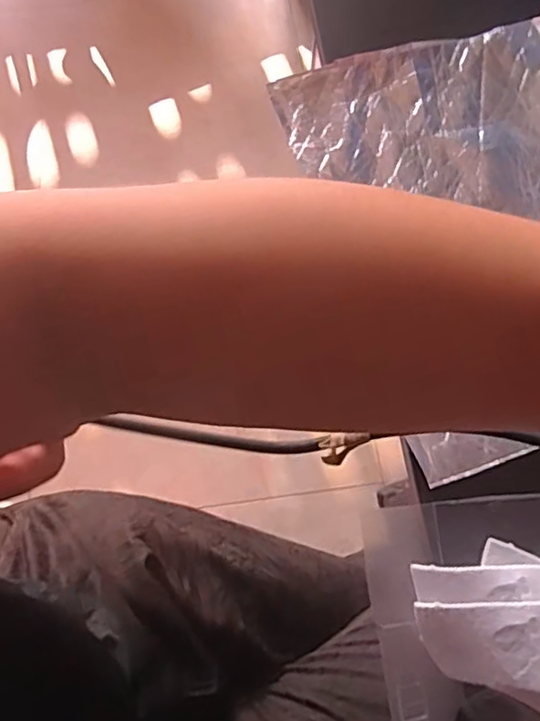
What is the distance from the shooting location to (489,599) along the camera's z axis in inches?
12.42

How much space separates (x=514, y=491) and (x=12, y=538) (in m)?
0.330

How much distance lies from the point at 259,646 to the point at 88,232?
1.386 feet

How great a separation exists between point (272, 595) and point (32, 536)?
0.187 meters

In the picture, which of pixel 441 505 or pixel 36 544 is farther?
pixel 36 544

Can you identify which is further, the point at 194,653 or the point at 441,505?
the point at 194,653

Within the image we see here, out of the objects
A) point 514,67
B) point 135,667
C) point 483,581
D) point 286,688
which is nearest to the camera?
point 483,581

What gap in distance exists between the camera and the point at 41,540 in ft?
1.452

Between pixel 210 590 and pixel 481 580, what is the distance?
227mm

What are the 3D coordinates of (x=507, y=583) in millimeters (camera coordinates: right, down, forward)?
(119, 108, 319)

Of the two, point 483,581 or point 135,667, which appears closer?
point 483,581

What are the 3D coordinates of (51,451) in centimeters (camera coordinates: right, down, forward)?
(-9.3, 3.6, 26.7)

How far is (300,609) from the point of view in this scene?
50.8 cm

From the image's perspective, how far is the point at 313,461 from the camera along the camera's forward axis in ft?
3.625

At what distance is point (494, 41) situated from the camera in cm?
43.8

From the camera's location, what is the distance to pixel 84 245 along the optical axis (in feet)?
0.446

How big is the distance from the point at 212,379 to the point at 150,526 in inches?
13.96

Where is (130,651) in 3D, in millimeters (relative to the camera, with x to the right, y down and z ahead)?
(-84, 172, 400)

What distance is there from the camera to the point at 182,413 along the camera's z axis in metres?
0.169

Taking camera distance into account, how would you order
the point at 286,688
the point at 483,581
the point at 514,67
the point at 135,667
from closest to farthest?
the point at 483,581 < the point at 135,667 < the point at 514,67 < the point at 286,688

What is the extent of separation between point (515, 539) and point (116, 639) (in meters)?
0.244

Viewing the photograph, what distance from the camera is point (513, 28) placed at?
0.441m

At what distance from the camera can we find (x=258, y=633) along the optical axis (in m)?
0.487
